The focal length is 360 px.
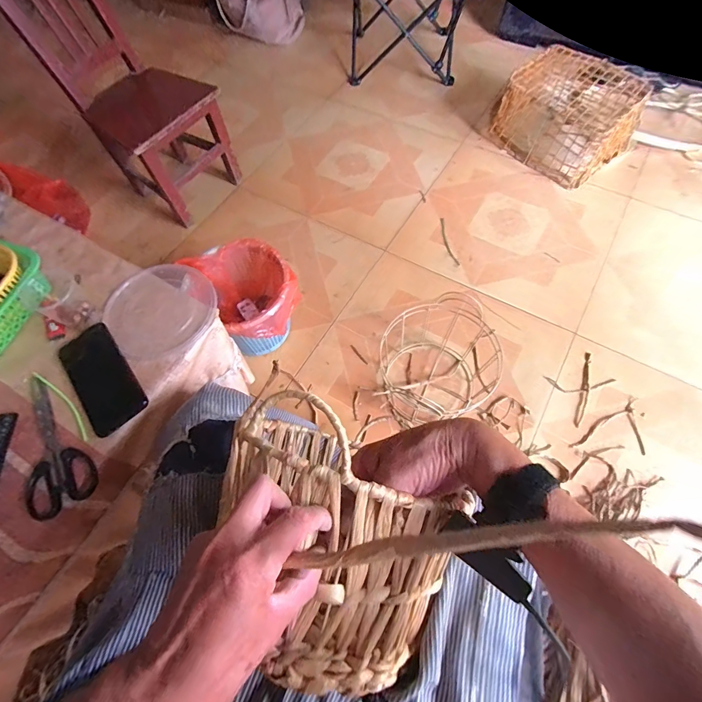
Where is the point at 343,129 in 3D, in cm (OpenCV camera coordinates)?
(-2.8, -84.1, 138.4)

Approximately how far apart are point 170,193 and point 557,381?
3.959 ft

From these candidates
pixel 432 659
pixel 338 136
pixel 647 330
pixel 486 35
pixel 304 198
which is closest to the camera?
pixel 432 659

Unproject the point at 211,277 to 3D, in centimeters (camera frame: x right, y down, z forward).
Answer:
(-34.0, -17.9, 88.6)

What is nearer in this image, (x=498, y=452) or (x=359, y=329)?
(x=498, y=452)

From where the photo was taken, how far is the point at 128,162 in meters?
1.15

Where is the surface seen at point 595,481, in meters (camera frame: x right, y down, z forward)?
(0.562, 0.300, 0.836)

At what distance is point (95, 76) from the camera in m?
1.00

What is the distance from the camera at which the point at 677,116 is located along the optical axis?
1.33 m

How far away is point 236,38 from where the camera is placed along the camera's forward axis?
162.3 centimetres

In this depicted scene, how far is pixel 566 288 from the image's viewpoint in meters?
1.04

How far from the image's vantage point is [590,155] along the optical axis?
1.11 metres

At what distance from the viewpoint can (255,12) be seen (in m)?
1.53

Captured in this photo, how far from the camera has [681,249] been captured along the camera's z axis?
1.05 m

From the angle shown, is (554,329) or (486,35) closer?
(554,329)

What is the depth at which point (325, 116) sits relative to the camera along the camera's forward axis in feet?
4.68

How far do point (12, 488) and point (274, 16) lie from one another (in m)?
1.91

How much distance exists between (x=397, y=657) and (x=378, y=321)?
2.611ft

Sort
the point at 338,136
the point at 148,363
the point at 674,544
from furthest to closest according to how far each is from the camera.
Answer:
the point at 338,136
the point at 674,544
the point at 148,363

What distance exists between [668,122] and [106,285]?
1.89m

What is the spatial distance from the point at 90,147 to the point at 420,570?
177.3cm

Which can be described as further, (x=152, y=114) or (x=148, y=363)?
(x=152, y=114)

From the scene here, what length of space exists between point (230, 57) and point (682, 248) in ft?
6.22
